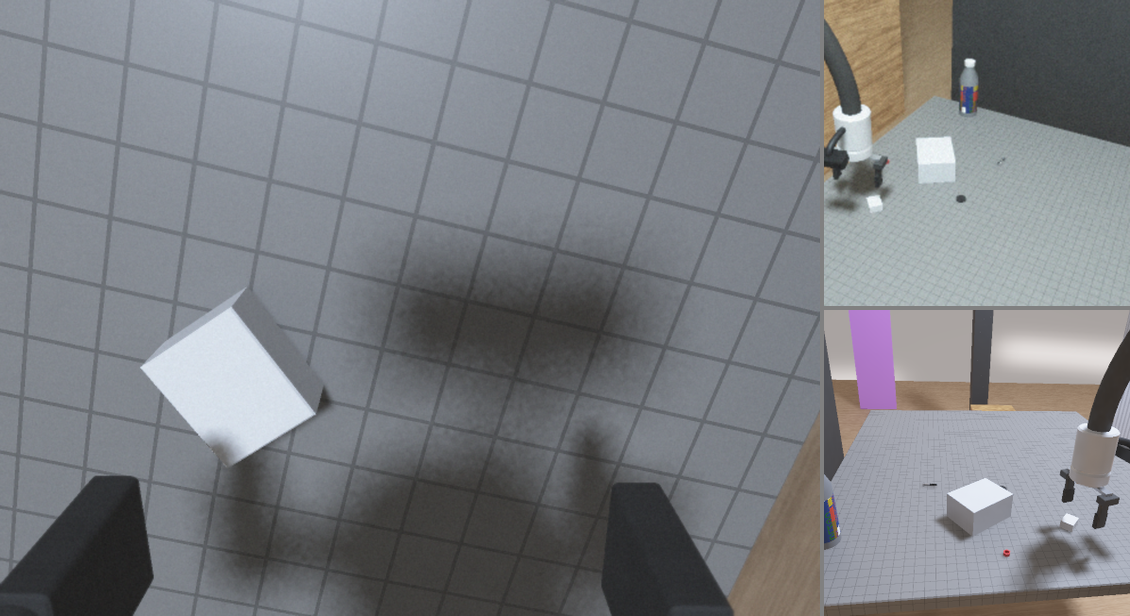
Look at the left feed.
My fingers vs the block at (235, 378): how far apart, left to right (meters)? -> left 0.038 m
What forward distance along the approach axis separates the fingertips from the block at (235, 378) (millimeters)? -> approx. 43 mm
